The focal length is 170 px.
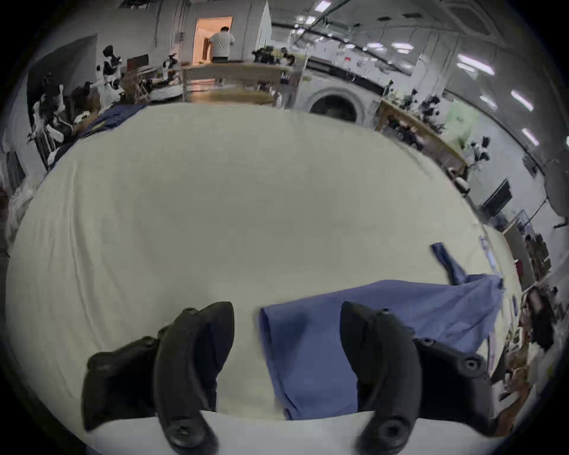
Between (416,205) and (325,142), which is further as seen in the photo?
(325,142)

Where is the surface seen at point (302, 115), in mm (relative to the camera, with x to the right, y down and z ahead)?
(69, -436, 560)

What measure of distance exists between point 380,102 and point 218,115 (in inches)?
44.73

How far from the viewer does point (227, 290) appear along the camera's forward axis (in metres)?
0.160

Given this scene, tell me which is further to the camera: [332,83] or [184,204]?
[332,83]

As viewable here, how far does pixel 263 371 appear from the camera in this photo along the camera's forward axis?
0.119 m

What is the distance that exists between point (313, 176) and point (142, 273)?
0.306 m

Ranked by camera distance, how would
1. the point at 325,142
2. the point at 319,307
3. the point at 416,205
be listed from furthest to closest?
the point at 325,142, the point at 416,205, the point at 319,307

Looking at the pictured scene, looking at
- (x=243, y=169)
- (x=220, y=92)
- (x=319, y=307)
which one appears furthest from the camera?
(x=220, y=92)

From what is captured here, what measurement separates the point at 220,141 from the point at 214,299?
1.068ft

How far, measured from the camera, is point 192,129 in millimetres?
346

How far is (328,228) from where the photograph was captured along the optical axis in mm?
235

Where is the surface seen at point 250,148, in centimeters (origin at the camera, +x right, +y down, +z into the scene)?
(-7.1, -16.7, 32.4)

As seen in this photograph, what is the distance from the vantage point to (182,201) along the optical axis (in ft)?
0.693

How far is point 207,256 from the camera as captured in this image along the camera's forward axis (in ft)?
0.575

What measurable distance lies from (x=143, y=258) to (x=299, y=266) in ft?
0.618

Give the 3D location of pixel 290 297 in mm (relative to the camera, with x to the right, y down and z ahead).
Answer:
(6, 74, 168)

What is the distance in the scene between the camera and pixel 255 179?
0.267 meters

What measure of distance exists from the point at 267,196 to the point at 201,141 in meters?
0.227

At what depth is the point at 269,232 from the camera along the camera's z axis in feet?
0.693

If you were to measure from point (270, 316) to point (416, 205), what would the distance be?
1.394 ft

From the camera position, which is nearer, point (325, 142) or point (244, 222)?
point (244, 222)

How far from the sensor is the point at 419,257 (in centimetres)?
24.1
